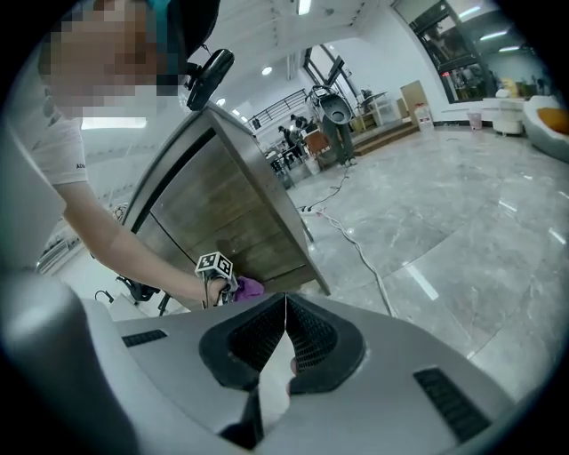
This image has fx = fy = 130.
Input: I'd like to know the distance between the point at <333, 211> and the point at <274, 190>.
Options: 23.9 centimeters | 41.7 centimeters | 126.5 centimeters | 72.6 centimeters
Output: 72.6 centimeters
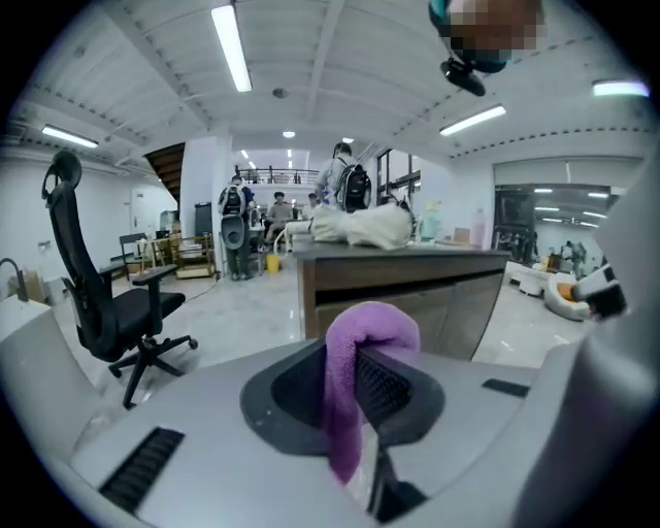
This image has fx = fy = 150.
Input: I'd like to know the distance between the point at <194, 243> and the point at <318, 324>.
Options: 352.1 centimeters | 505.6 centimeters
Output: 352.1 centimeters
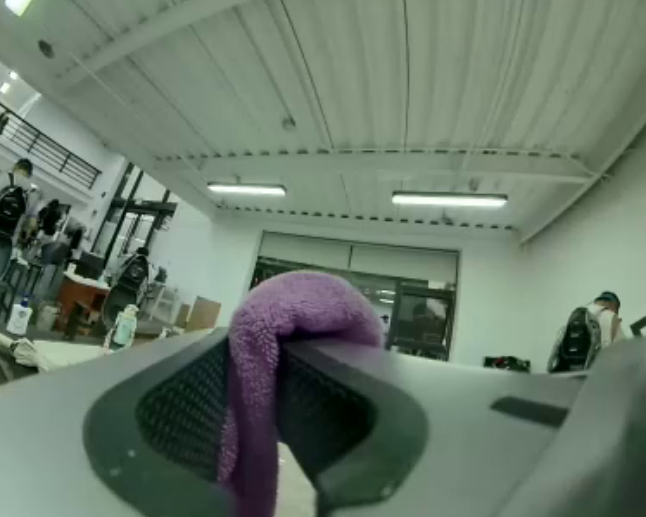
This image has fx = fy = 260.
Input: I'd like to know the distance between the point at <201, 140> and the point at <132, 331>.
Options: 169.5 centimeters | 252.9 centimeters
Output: 252.9 centimeters
